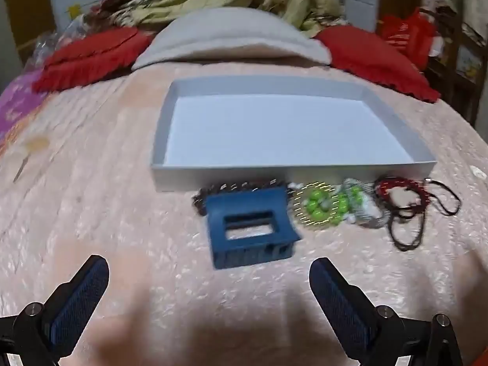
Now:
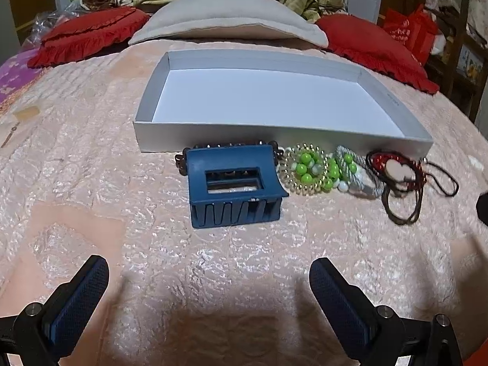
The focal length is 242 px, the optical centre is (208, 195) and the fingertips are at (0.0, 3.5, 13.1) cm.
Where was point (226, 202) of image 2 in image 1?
[244, 249]
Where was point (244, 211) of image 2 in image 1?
[261, 253]
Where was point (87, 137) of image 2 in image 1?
[102, 175]
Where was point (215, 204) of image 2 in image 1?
[235, 251]
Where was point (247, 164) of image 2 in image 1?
[262, 207]
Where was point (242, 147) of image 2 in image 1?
[257, 192]
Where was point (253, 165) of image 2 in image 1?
[267, 207]
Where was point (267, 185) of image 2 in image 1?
[281, 228]
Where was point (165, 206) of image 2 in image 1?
[186, 249]
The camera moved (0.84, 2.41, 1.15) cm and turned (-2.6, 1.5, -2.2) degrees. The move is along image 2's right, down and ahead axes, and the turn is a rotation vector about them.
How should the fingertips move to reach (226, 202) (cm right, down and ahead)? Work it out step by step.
Same point in image 1: (244, 249)
Lens distortion: small
With the camera's turn undone = (244, 249) rotated by (2.6, -1.5, 2.2) degrees = (235, 239)
Parallax in y = 239 - 202 = 37 px
Pixels from centre = 239 - 195 = 44 px
Depth = (focal length * move down - pixels from centre * move ahead) / parallax = (242 * 2.41 - 44 * 1.15) / 37 = (583.22 - 50.6) / 37 = 532.62 / 37 = 14.4 cm
Right of the camera = (x - centre x) * depth / focal length = (226 - 208) * 14.4 / 242 = 1.1 cm
Down from the camera = (y - centre y) * depth / focal length = (202 - 195) * 14.4 / 242 = 0.4 cm
From the fingertips = (right, down, depth) - fingertips = (1.1, 0.4, 14.4) - (0.0, 3.5, 13.1) = (1.1, -3.1, 1.3) cm
Between the fingers? no
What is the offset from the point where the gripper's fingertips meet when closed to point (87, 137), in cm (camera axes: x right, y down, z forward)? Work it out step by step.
Same point in image 1: (102, 175)
Lens distortion: too large to triangulate
Estimated depth ~ 23.2 cm
Right of the camera ~ -13.1 cm
Down from the camera ~ -6.2 cm
From the fingertips = (right, down, depth) - fingertips = (-13.1, -6.2, 23.2) - (0.0, 3.5, 13.1) = (-13.1, -9.7, 10.1) cm
Between the fingers? no
